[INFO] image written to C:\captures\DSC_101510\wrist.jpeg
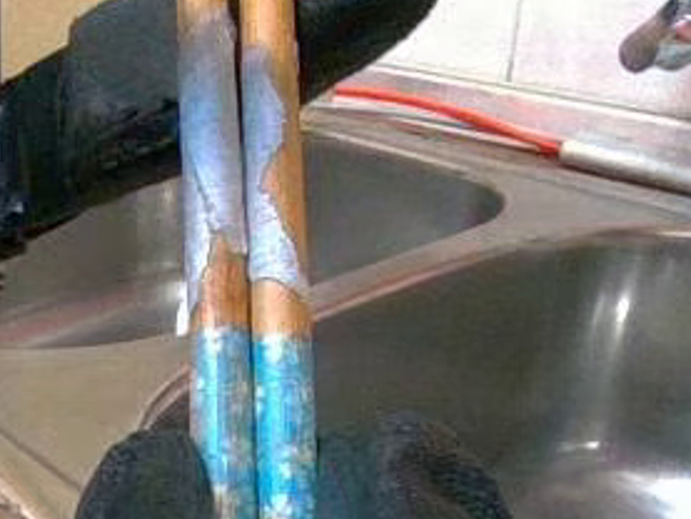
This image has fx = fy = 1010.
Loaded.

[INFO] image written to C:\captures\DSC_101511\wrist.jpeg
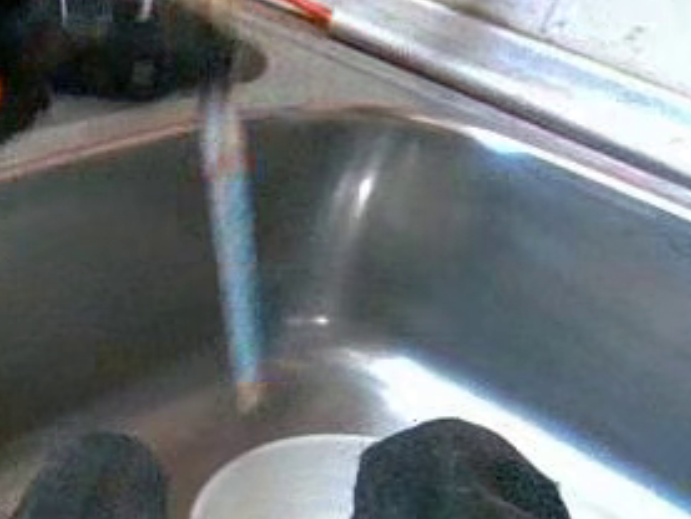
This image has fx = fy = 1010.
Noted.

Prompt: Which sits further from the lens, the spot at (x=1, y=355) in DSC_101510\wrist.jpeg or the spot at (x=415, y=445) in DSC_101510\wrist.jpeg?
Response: The spot at (x=1, y=355) in DSC_101510\wrist.jpeg.

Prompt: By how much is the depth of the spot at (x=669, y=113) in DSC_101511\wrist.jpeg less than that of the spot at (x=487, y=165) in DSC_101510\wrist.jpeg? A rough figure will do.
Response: 4 inches.

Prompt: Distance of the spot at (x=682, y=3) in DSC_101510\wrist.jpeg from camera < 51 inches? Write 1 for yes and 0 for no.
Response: 1

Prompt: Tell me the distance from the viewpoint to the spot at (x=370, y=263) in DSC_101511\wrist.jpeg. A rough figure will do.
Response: 22 inches.

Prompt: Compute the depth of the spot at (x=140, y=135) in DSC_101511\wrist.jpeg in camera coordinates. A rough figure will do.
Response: 17 inches.

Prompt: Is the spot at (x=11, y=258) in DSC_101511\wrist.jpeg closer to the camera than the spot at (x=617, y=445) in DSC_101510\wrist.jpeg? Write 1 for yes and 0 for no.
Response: 1

